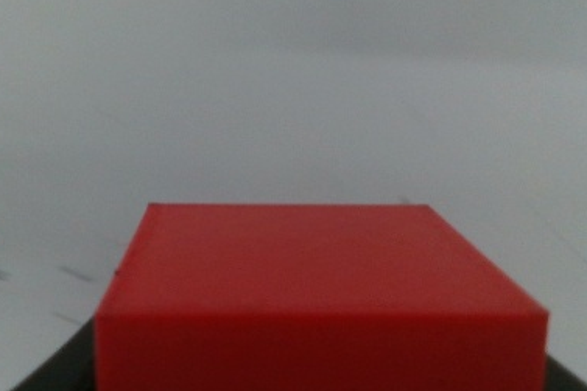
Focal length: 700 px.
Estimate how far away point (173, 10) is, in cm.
23.5
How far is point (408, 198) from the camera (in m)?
0.243
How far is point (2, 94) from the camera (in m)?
0.231
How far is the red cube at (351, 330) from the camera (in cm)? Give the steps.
Real size ~ 6.1 cm
Endpoints: (95, 330), (545, 330)
Apparent size = 545 - 95 = 450 px
Distance from the camera = focal length * real size / apparent size = 700 * 6.1 / 450 = 9.5 cm
